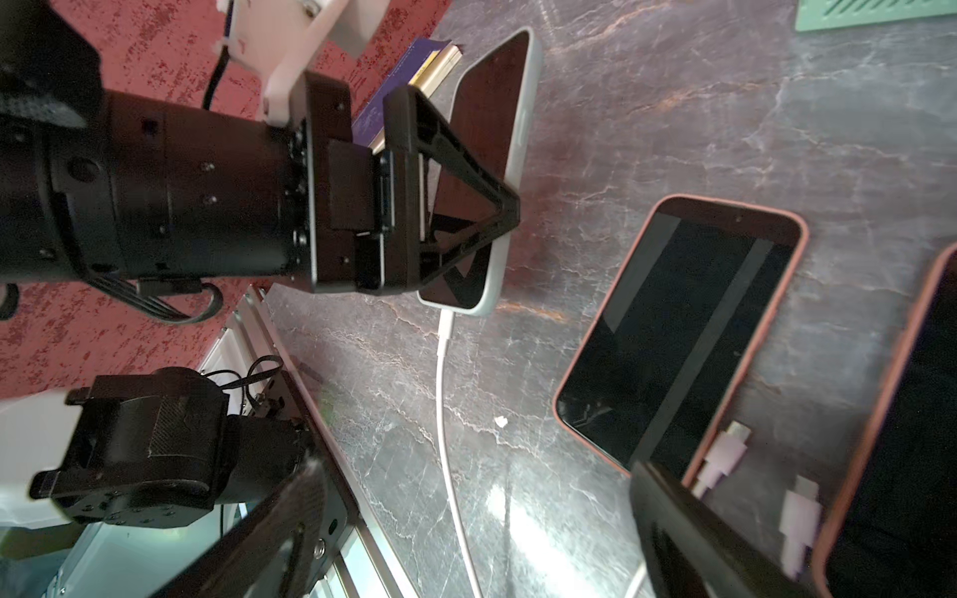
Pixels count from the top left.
[request] How far must I translate sideways so my jaws align with the pink case @ (673,331) (centimeters)? Tell me briefly.
[reply] 10.7 centimetres to the right.
[request] Along the gripper's pointing direction, would the pink case @ (673,331) lie beyond a 13 centimetres advance?
[reply] No.
